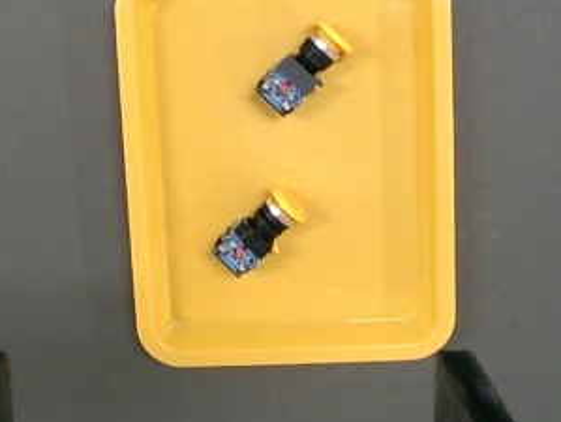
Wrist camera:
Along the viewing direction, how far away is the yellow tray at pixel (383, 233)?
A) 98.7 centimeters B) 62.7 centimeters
B) 62.7 centimeters
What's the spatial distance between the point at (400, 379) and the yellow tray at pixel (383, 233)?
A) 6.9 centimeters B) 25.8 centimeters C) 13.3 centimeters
C) 13.3 centimeters
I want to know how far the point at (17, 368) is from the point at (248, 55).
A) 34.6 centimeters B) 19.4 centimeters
A) 34.6 centimeters
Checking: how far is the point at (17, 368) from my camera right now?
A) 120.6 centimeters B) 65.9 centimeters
B) 65.9 centimeters
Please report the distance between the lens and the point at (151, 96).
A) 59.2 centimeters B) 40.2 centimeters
A) 59.2 centimeters
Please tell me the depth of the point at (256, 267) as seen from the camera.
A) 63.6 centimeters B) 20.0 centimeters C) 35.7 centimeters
A) 63.6 centimeters
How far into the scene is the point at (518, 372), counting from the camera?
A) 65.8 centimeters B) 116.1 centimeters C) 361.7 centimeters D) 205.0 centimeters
A) 65.8 centimeters
